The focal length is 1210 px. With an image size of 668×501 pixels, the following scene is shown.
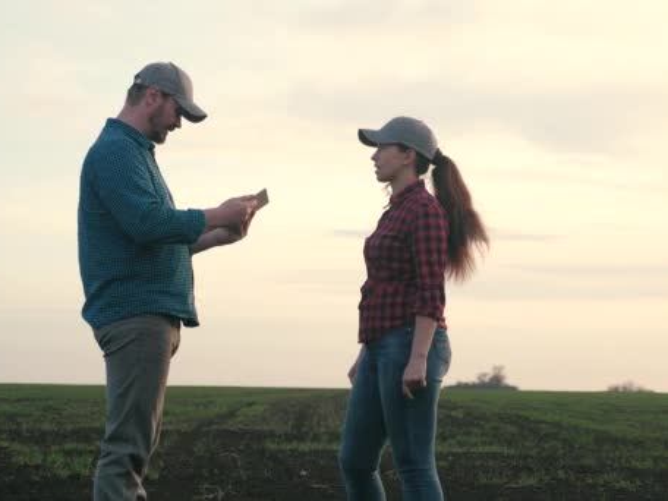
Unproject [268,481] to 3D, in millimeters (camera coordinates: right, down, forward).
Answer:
(-557, 1970, 10359)

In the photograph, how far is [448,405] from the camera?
104 feet

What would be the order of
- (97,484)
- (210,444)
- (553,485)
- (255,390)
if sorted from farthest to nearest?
(255,390)
(210,444)
(553,485)
(97,484)

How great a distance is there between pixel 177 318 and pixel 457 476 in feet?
21.6

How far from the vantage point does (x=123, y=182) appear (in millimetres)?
4859

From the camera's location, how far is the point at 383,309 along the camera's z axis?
5027mm

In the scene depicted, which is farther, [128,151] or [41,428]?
[41,428]

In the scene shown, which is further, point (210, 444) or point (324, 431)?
point (324, 431)

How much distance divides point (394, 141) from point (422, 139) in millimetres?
120

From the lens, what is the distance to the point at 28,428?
58.0 ft

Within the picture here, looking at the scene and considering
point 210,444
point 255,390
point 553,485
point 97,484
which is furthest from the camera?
point 255,390

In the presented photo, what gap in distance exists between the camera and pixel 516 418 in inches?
950

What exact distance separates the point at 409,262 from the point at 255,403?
25986 mm

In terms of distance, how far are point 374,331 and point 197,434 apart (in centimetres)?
1201

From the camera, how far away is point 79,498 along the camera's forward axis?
360 inches

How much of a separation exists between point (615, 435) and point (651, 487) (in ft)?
27.5

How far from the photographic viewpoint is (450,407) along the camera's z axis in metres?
29.1

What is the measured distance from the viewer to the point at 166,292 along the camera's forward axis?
489 cm

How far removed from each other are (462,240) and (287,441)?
10197 mm

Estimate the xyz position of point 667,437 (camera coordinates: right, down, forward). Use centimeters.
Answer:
(522, 293, 1900)

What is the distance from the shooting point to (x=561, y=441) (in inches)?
663

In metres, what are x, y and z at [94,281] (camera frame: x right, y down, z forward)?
(-0.97, 0.13, 4.93)

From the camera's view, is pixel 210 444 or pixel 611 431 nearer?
pixel 210 444
